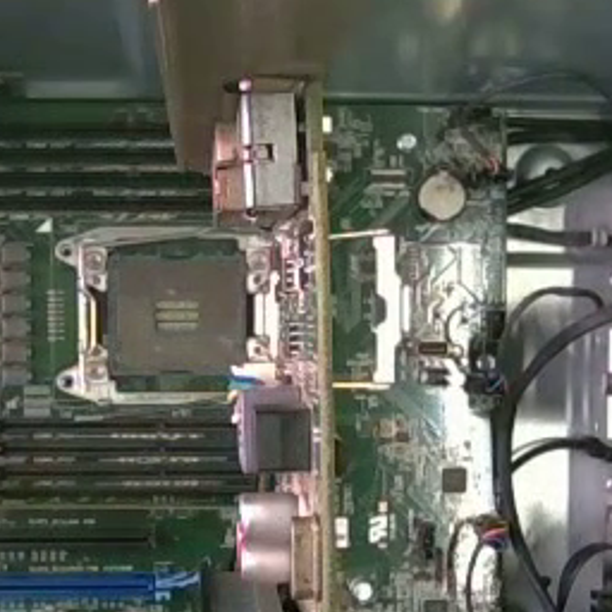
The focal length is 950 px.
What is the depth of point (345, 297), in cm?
40.3
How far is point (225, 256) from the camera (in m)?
0.400
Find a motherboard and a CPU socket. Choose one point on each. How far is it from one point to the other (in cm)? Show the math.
Motherboard: pixel (39, 357), depth ~ 40.3 cm
CPU socket: pixel (178, 302), depth ~ 40.1 cm
Gap across the image ~ 6.4 cm
Depth gap = 40.3 - 40.1 = 0.2 cm
Straight-line distance = sqrt(gap across the image**2 + depth gap**2) = sqrt(6.4**2 + 0.2**2) = 6.4 cm
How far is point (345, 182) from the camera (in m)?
0.402
